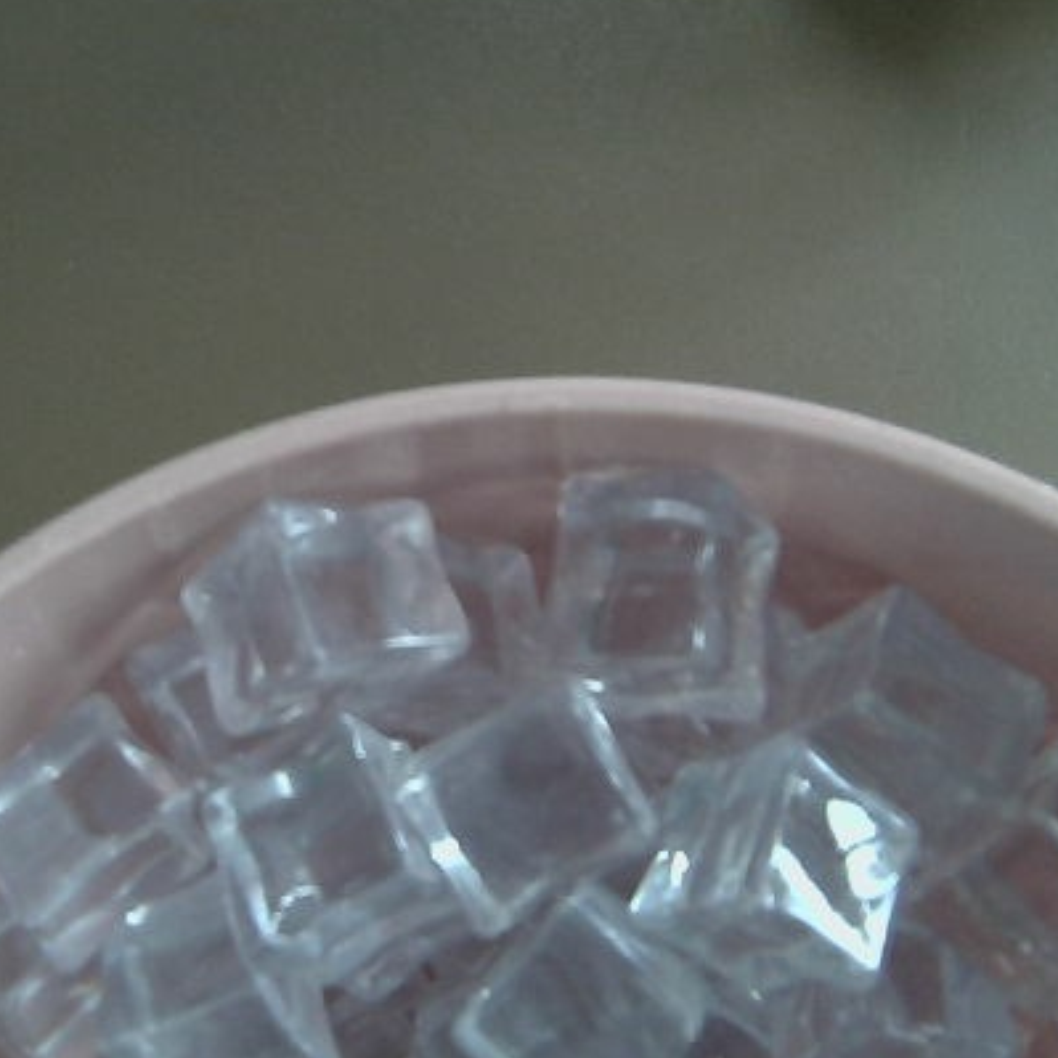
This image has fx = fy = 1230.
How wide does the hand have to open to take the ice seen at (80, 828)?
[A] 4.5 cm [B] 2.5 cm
[B] 2.5 cm
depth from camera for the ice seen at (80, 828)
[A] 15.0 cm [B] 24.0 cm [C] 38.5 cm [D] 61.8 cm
[A] 15.0 cm
